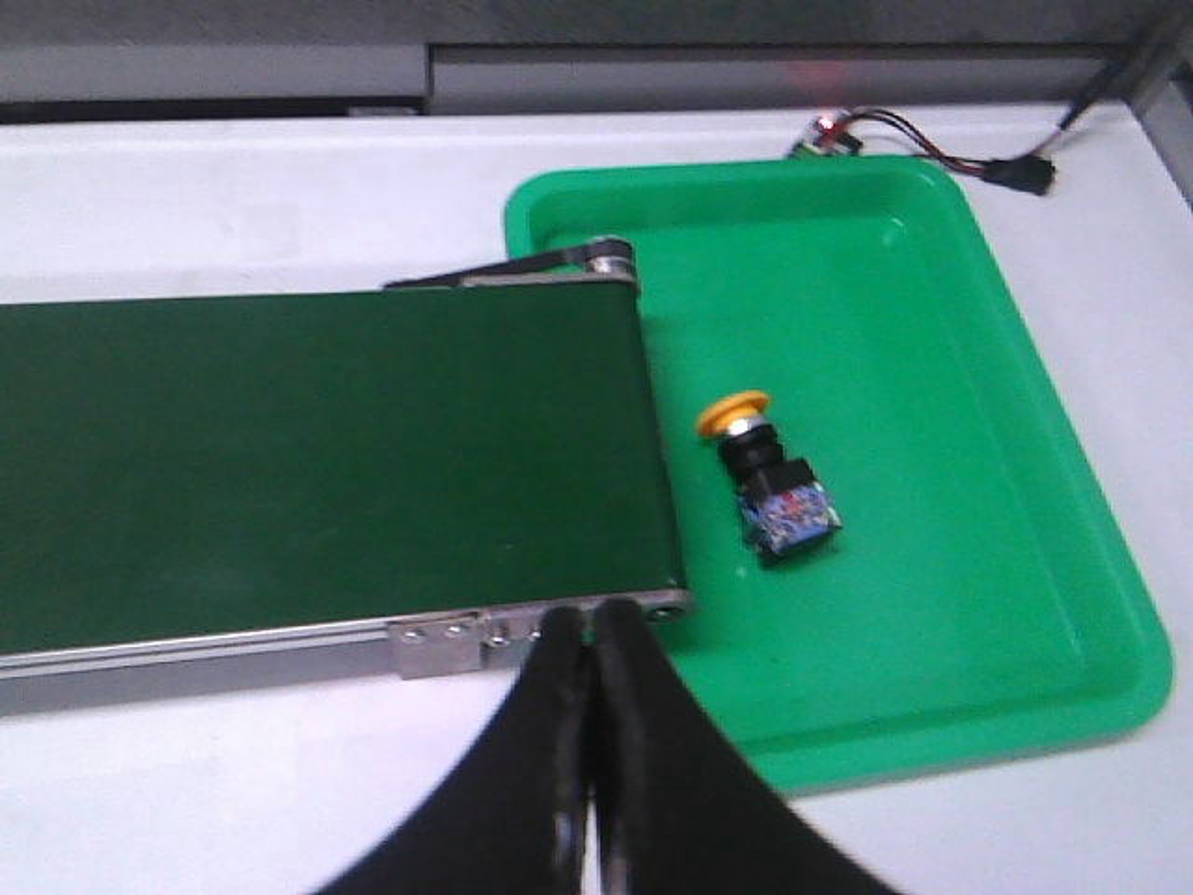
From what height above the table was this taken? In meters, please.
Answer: 0.387 m
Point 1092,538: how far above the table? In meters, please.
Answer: 0.028 m
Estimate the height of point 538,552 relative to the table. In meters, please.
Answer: 0.068 m
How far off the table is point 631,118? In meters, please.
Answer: 0.000 m
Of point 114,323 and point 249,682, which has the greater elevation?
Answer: Point 114,323
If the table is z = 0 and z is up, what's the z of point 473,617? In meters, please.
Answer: 0.067 m
